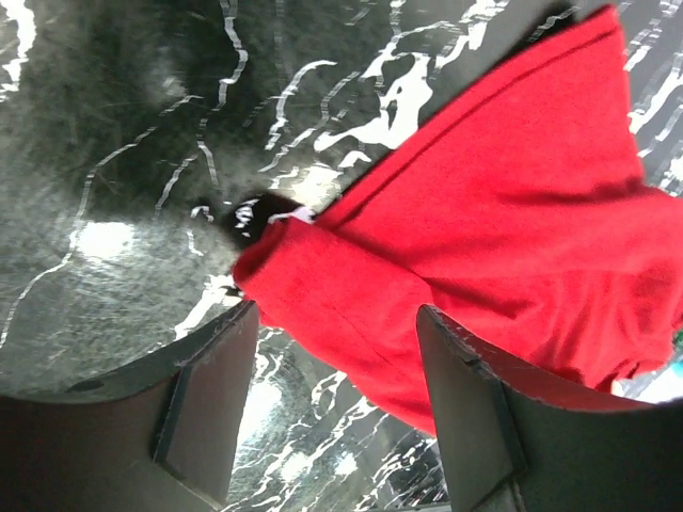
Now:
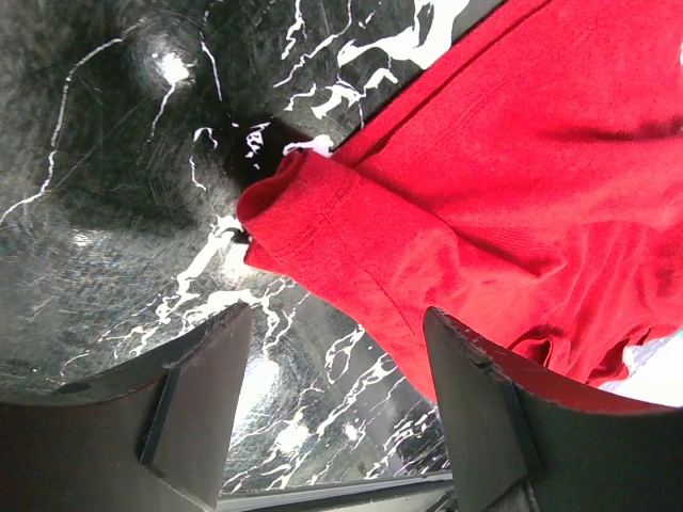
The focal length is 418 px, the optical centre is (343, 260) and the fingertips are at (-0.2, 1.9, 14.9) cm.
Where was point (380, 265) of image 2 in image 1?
[360, 313]
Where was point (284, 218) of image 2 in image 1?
[273, 275]
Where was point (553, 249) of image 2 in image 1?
[527, 293]
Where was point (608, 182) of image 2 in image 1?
[572, 237]
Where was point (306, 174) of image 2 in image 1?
[290, 238]
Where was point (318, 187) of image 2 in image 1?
[301, 248]
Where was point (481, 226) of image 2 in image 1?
[454, 277]
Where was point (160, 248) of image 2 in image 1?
[162, 304]
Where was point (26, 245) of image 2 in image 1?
[47, 306]
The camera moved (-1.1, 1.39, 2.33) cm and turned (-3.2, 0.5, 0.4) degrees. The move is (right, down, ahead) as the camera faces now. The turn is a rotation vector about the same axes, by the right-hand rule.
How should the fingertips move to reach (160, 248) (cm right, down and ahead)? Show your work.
In image 1: (162, 304)
Lens distortion: small
Corrected for the turn = (162, 304) rotated by (3.2, -0.5, -0.4) degrees = (159, 282)
Parallax in y = 282 - 248 = 34 px
Pixels from centre = 282 - 260 = 22 px
Depth = (focal length * move down - pixels from centre * move ahead) / parallax = (418 * 1.39 - 22 * 2.33) / 34 = (581.02 - 51.26) / 34 = 529.76 / 34 = 15.6 cm
Right of the camera = (x - centre x) * depth / focal length = (160 - 343) * 15.6 / 418 = -6.8 cm
Down from the camera = (y - centre y) * depth / focal length = (248 - 260) * 15.6 / 418 = -0.4 cm
From the fingertips = (right, down, depth) - fingertips = (-6.8, -0.4, 15.6) - (-0.2, 1.9, 14.9) = (-6.6, -2.3, 0.7) cm
Is that point where the fingertips would close? no
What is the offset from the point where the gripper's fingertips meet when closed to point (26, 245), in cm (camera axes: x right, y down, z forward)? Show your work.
In image 1: (47, 306)
Lens distortion: small
Corrected for the turn = (47, 306) rotated by (3.2, -0.5, -0.4) degrees = (43, 285)
Parallax in y = 285 - 245 = 40 px
Pixels from centre = 285 - 260 = 25 px
Depth = (focal length * move down - pixels from centre * move ahead) / parallax = (418 * 1.39 - 25 * 2.33) / 40 = (581.02 - 58.25) / 40 = 522.77 / 40 = 13.1 cm
Right of the camera: about -10.1 cm
Down from the camera: about -0.5 cm
From the fingertips = (right, down, depth) - fingertips = (-10.1, -0.5, 13.1) - (-0.2, 1.9, 14.9) = (-9.9, -2.4, -1.8) cm
Is that point where the fingertips would close? no
